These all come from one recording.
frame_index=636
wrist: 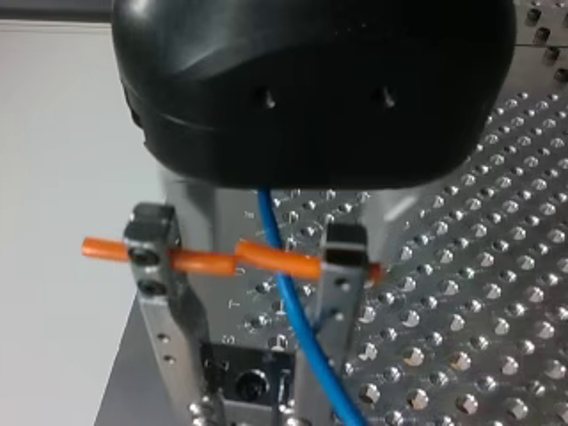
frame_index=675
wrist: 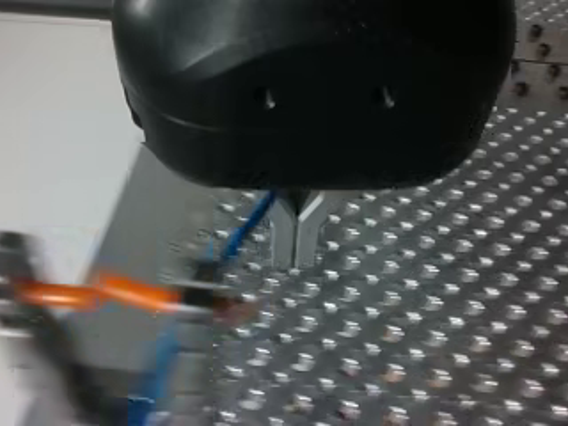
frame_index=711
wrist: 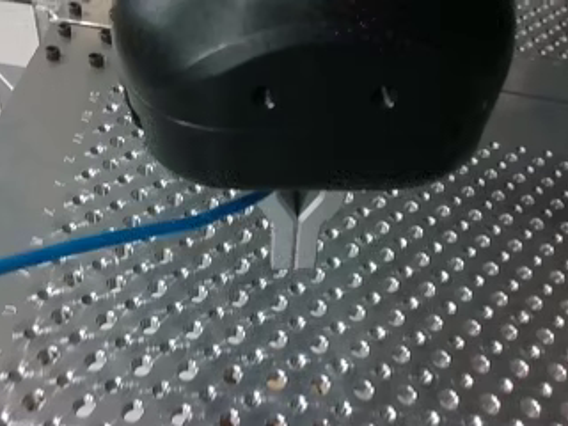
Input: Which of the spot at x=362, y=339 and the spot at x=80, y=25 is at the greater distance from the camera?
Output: The spot at x=80, y=25.
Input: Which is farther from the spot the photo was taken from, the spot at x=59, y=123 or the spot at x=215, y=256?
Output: The spot at x=59, y=123.
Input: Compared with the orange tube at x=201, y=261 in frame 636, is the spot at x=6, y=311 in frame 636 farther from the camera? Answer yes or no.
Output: Yes.
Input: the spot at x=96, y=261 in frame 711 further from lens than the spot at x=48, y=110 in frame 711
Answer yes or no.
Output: No.
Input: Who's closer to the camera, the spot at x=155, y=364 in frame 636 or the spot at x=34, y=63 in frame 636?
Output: The spot at x=155, y=364 in frame 636.
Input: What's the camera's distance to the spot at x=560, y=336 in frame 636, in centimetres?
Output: Approximately 25.2cm.
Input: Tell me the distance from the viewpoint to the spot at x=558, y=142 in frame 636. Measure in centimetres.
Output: Approximately 35.2cm.
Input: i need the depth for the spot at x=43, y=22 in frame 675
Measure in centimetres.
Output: Approximately 46.6cm.
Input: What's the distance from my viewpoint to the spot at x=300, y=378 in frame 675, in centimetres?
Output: Approximately 23.6cm.
